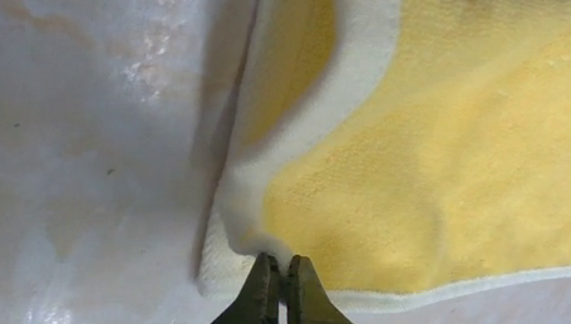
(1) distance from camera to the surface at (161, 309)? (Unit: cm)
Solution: 16.7 cm
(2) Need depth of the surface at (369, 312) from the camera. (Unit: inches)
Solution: 9.1 in
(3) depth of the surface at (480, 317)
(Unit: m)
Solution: 0.300 m
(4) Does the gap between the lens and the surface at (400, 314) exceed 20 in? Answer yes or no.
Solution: no
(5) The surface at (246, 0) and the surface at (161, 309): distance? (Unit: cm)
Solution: 9.6 cm
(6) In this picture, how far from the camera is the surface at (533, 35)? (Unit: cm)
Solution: 18.7 cm
